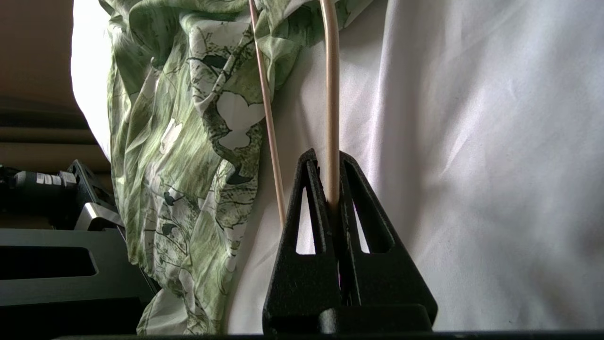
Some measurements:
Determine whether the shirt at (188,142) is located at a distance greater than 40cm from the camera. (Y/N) N
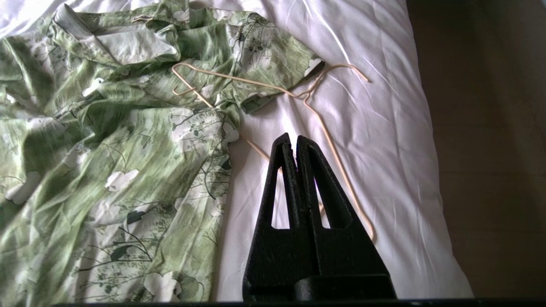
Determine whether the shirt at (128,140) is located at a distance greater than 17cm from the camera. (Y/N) Y
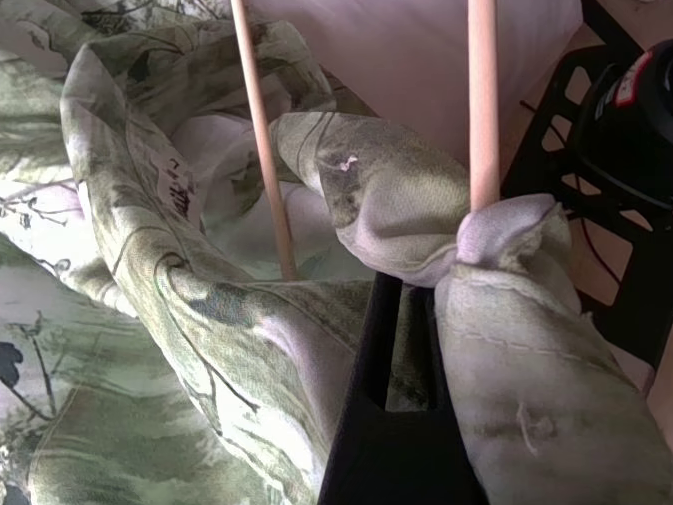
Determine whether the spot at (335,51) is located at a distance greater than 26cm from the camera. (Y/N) Y
